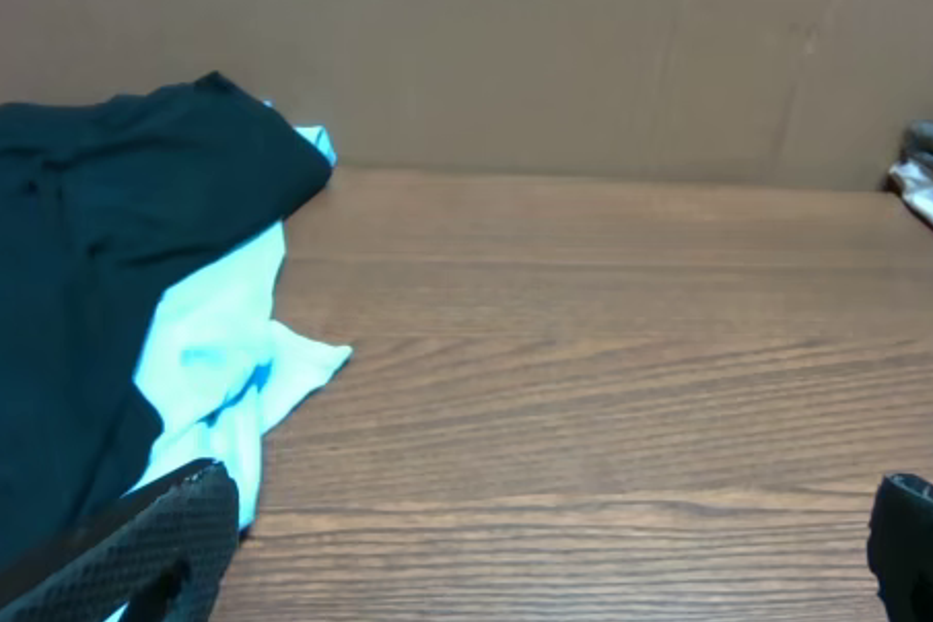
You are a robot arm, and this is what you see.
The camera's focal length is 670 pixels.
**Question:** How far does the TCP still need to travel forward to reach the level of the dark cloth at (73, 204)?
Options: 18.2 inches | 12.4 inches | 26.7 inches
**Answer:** 12.4 inches

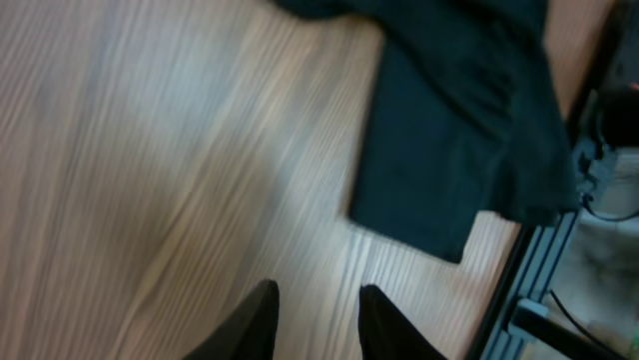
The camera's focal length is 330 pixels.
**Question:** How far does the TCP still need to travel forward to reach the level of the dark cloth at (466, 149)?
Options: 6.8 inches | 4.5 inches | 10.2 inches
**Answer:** 10.2 inches

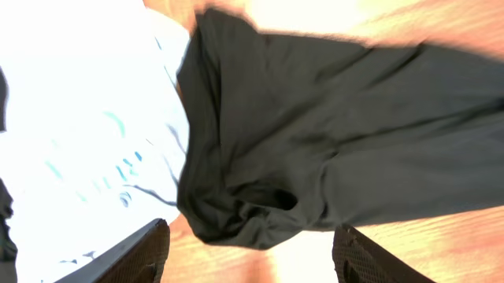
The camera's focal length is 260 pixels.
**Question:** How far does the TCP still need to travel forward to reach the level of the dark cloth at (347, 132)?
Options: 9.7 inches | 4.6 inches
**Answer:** 9.7 inches

